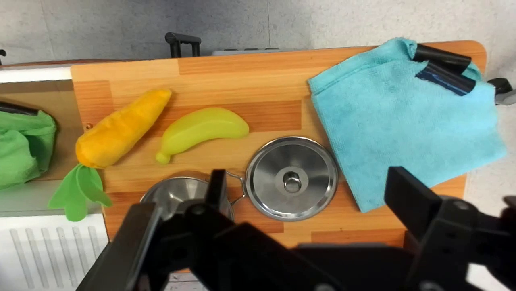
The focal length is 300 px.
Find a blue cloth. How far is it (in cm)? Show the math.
Position in the image: (403, 121)
Edge pixels: (384, 43), (441, 182)
Apparent span = √((441 − 384)² + (182 − 43)²) = 150 px
Physical span ≈ 13.9 cm
Depth = focal length × physical span ÷ apparent span = 300 × 13.9 ÷ 150 = 27.8 cm
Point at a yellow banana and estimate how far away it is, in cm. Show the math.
Position in the image: (203, 129)
Edge pixels: (161, 144), (240, 116)
Apparent span = √((240 − 161)² + (144 − 116)²) = 84 px
Physical span ≈ 8.1 cm
Depth = focal length × physical span ÷ apparent span = 300 × 8.1 ÷ 84 = 28.9 cm
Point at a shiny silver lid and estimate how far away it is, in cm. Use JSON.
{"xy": [292, 181], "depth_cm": 31.5}
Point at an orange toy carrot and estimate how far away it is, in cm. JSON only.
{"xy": [122, 127], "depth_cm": 27.5}
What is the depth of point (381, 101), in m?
0.278
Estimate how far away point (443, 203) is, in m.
0.121
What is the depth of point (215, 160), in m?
0.314
